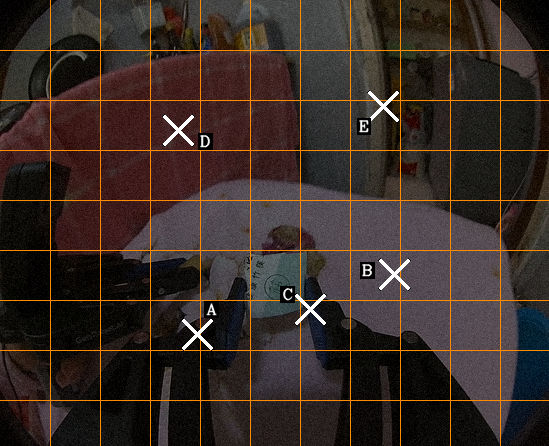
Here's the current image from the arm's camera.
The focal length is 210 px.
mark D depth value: 29.0 centimeters
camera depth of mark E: 48.0 centimeters
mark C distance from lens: 10.0 centimeters
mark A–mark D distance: 32.1 centimeters
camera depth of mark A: 7.1 centimeters
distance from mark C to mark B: 8.6 centimeters
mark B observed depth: 14.2 centimeters
